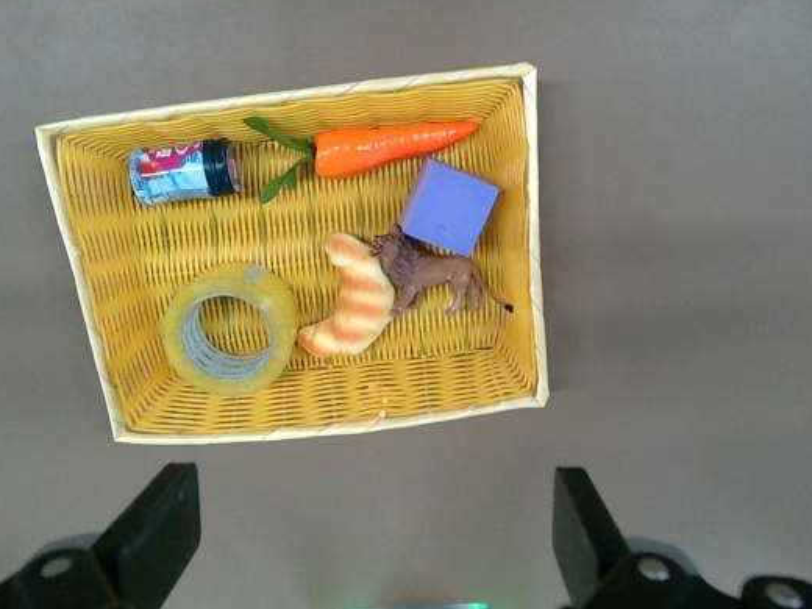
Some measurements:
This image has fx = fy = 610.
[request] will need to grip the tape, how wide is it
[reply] 11.7 cm
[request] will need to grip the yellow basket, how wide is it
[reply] 38.2 cm
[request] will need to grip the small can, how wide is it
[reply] 4.4 cm
